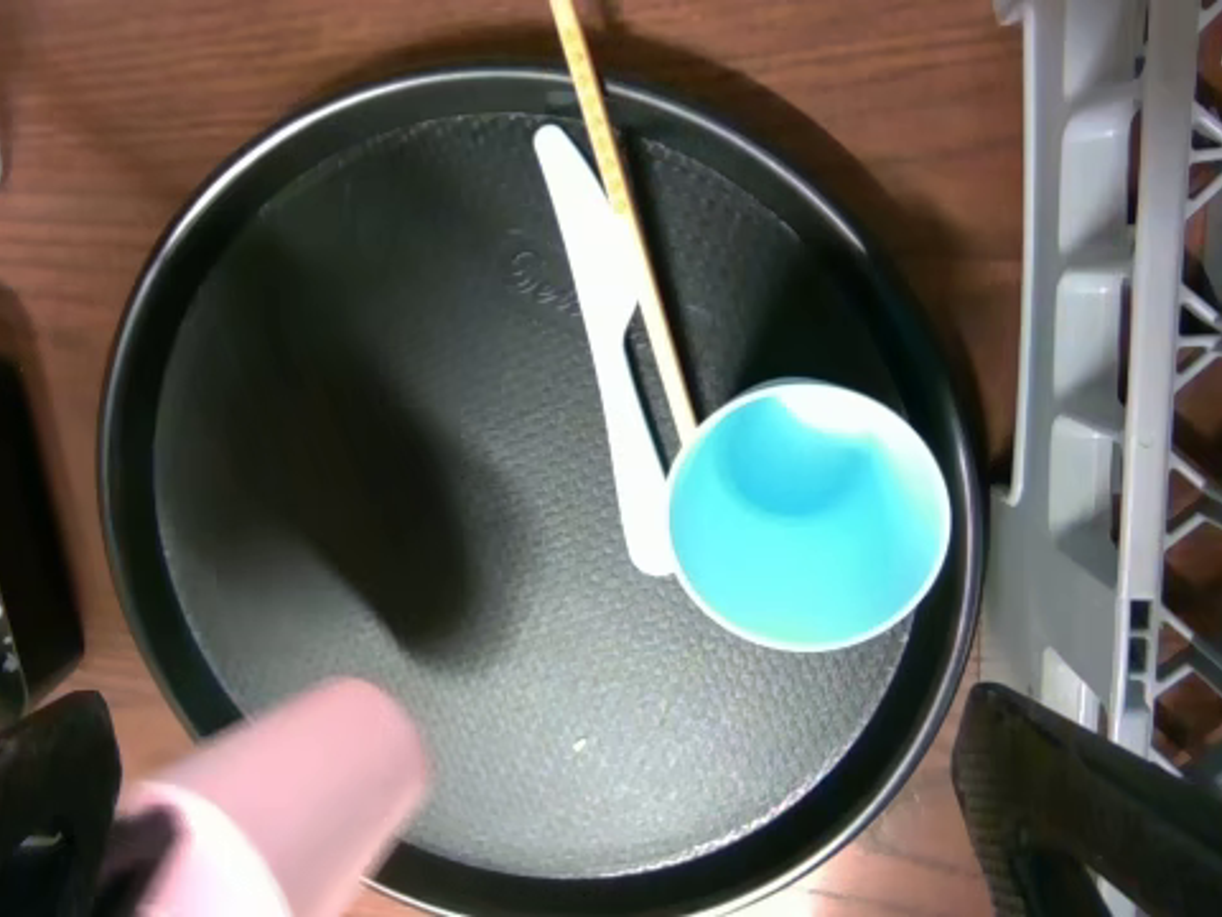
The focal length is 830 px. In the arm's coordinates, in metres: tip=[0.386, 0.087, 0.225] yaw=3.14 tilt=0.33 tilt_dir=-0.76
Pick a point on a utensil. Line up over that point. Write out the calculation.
Utensil: pixel (589, 227)
Where the gripper would land: (667, 472)
Offset right in the picture ≈ -0.037 m
Offset up in the picture ≈ 0.073 m
Picture right, in the arm's axes = (cos(yaw), sin(yaw)) = (cos(3.14), sin(3.14)) = (-1.000, 0.002)
Picture up, in the arm's axes = (-sin(yaw), cos(yaw)) = (-0.002, -1.000)
Move = offset right · picture right + offset up · picture up = -0.037 · (-1.000, 0.002) + 0.073 · (-0.002, -1.000) = (0.037, -0.073) m
New position = tip + move = (0.386, 0.087) + (0.037, -0.073) = (0.423, 0.014) m
Distance to move = √(0.037² + (-0.073)²) = 0.082 m
Lined up to begin with (within 0.02 m)? 0.082 ≥ 0.02, so no
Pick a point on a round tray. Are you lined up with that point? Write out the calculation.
Round tray: pixel (357, 497)
Where the gripper would land: (667, 472)
Offset right in the picture ≈ -0.140 m
Offset up in the picture ≈ -0.037 m
Picture right, in the arm's axes = (cos(yaw), sin(yaw)) = (cos(3.14), sin(3.14)) = (-1.000, 0.002)
Picture up, in the arm's axes = (-sin(yaw), cos(yaw)) = (-0.002, -1.000)
Move = offset right · picture right + offset up · picture up = -0.140 · (-1.000, 0.002) + (-0.037) · (-0.002, -1.000) = (0.140, 0.037) m
New position = tip + move = (0.386, 0.087) + (0.140, 0.037) = (0.526, 0.124) m
Distance to move = √(0.140² + 0.037²) = 0.145 m
Lined up (within 0.02 m)? 0.145 ≥ 0.02, so no
